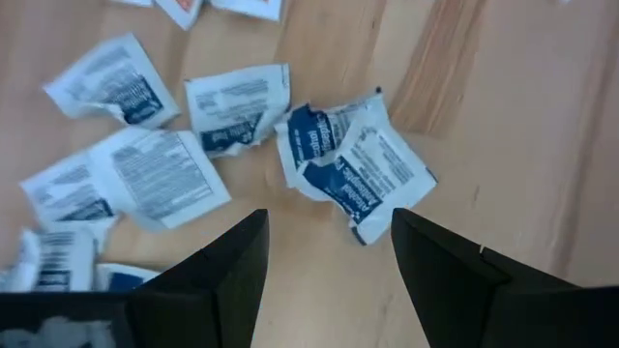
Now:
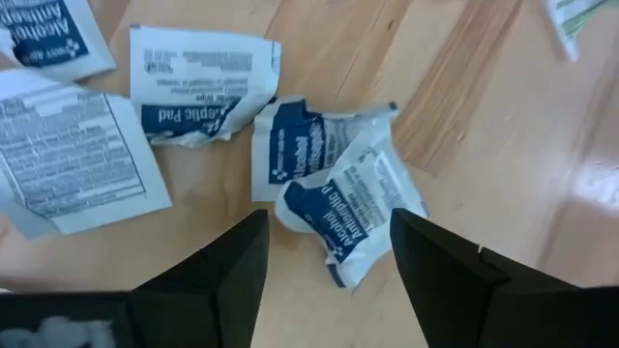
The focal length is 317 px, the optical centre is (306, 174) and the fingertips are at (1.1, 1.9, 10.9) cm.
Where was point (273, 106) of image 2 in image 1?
[288, 114]
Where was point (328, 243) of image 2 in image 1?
[347, 209]
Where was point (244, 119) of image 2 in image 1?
[269, 127]
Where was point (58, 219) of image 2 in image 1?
[164, 219]
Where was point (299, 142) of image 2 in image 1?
[311, 135]
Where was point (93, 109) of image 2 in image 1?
[171, 142]
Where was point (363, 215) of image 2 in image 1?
[374, 184]
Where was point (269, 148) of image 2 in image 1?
[290, 144]
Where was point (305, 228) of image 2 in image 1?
[327, 200]
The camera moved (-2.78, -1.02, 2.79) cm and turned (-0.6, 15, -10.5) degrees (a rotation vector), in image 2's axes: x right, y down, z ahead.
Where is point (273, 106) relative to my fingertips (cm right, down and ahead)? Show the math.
In image 1: (288, 114)
Lens distortion: small
Corrected for the turn = (288, 114) rotated by (0.6, -15, 10.5) degrees = (214, 97)
Disparity in x = 214 - 273 = -59 px
Pixels from centre = 214 - 306 = -92 px
Depth = (focal length · move right - pixels from centre · move ahead) / disparity = (317 · (-2.78) - (-92) · 2.79) / (-59) = (-881.26 - (-256.68)) / (-59) = -624.58 / (-59) = 10.6 cm
Right of the camera = (x - centre x) · depth / focal length = (273 - 306) · 10.6 / 317 = -1.1 cm
Down from the camera = (y - centre y) · depth / focal length = (106 - 174) · 10.6 / 317 = -2.3 cm
From the fingertips = (right, down, depth) - fingertips = (-1.1, -2.3, 10.6) - (1.1, 1.9, 10.9) = (-2.2, -4.2, -0.3) cm
If I closed now, would that point be between the fingertips? no
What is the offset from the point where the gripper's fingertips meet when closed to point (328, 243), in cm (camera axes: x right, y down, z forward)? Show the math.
In image 1: (347, 209)
Lens distortion: small
Corrected for the turn = (347, 209) rotated by (0.6, -15, 10.5) degrees = (257, 205)
Disparity in x = 257 - 328 = -71 px
Pixels from centre = 257 - 306 = -49 px
Depth = (focal length · move right - pixels from centre · move ahead) / disparity = (317 · (-2.78) - (-49) · 2.79) / (-71) = (-881.26 - (-136.71)) / (-71) = -744.55 / (-71) = 10.5 cm
Right of the camera = (x - centre x) · depth / focal length = (328 - 306) · 10.5 / 317 = 0.7 cm
Down from the camera = (y - centre y) · depth / focal length = (243 - 174) · 10.5 / 317 = 2.3 cm
From the fingertips = (right, down, depth) - fingertips = (0.7, 2.3, 10.5) - (1.1, 1.9, 10.9) = (-0.4, 0.4, -0.4) cm
If I closed now, would that point be between the fingertips? yes
